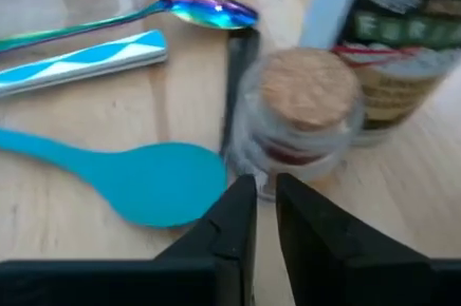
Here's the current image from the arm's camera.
Q1. If a fog effect that thickens with distance were added to this image, which of the blue-and-white striped handle or the taller seasoning jar would look more washed out?
A1. The blue-and-white striped handle

Q2. If this image had been mistakenly mirrored left-to-right, on which side of the blue-and-white striped handle would the taller seasoning jar appear, right or left?
A2. Left

Q3. Scanning the image from right to left, is the taller seasoning jar passed before the blue-and-white striped handle?
A3. Yes

Q4. With depth measured from the camera, does `depth(the taller seasoning jar) < depth(the iridescent spoon at pixel (207, 7))` hold?
A4. Yes

Q5. When laying out callouts, which side of the teal spoon at pixel (144, 179), left or right, is nearer the gripper?
A5. Right

Q6. If this photo were mirrored horizontally, on which side of the gripper would the teal spoon at pixel (144, 179) appear, right or left?
A6. Right

